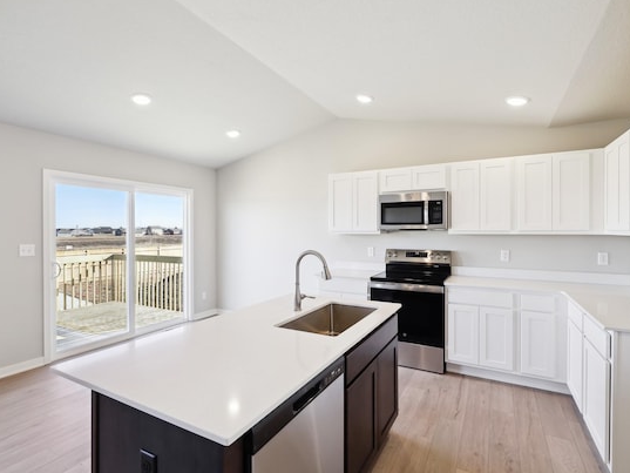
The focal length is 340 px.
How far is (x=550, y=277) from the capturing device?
10.7ft

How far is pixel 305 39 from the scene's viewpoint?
7.76 feet

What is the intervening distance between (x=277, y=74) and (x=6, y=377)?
3834 mm

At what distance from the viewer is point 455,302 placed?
3.20 meters

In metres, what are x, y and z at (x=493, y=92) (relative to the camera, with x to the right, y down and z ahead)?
(1.44, -1.16, 2.68)

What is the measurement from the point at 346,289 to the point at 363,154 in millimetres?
1741

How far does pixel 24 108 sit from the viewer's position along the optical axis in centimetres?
312

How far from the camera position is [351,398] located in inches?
64.1

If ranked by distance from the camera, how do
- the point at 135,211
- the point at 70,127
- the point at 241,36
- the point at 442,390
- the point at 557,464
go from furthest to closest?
the point at 135,211 → the point at 70,127 → the point at 442,390 → the point at 241,36 → the point at 557,464

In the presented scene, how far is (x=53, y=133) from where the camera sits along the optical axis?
3644 millimetres

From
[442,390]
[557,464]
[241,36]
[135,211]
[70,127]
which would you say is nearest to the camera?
[557,464]

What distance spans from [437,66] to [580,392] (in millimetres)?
2508

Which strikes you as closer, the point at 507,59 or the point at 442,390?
the point at 507,59

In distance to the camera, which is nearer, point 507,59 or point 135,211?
point 507,59

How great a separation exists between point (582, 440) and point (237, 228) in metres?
4.64

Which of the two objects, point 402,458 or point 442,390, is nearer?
point 402,458

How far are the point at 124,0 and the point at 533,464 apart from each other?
3764 mm

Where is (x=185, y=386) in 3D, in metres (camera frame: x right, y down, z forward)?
(-0.43, 0.51, 1.16)

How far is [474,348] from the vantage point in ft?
10.2

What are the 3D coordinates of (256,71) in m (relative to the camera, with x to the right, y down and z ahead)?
(-0.53, -1.50, 3.09)

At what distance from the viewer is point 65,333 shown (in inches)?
152

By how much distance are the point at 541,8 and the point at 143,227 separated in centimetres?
463

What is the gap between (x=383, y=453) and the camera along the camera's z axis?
2.14 m
